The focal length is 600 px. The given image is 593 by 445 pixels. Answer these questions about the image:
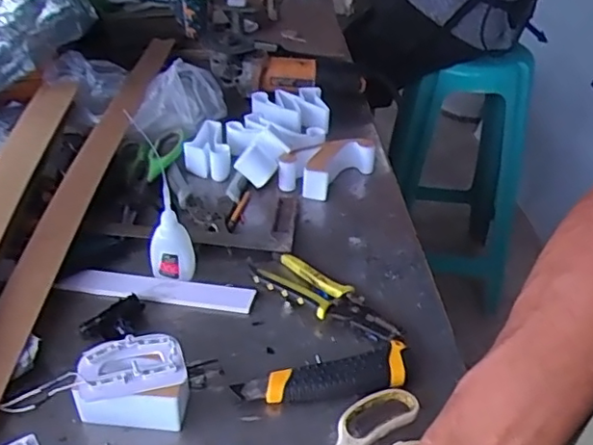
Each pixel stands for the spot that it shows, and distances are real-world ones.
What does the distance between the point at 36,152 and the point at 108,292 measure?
0.27 metres

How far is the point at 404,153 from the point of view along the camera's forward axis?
1.51 m

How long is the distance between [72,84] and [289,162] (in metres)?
0.37

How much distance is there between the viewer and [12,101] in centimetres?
93.6

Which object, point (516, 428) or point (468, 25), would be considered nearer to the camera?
point (516, 428)

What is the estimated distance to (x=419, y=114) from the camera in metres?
1.44

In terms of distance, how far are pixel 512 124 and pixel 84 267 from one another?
3.740ft

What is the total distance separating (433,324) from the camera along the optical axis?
58.8 cm

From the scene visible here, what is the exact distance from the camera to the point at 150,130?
83.6 cm

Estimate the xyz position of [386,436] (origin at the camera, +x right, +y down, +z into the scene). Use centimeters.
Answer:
(7.2, 17.0, 47.4)

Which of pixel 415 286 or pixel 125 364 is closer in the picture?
pixel 125 364

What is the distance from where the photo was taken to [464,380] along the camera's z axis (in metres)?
0.34

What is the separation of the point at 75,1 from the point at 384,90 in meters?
0.75

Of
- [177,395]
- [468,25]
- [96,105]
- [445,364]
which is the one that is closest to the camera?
[177,395]

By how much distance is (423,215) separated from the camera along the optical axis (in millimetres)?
1847

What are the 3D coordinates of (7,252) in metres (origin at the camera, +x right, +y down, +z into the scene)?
(-0.310, 0.033, 0.639)

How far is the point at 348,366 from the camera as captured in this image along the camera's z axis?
520 millimetres

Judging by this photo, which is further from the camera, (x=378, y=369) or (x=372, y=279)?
(x=372, y=279)

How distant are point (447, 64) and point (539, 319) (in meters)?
1.12

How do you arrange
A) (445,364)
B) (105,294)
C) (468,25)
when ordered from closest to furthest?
1. (445,364)
2. (105,294)
3. (468,25)

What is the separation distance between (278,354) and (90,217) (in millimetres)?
288

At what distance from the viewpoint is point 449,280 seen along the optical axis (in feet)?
5.29

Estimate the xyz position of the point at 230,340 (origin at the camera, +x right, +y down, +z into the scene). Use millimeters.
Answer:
(-62, 112, 564)
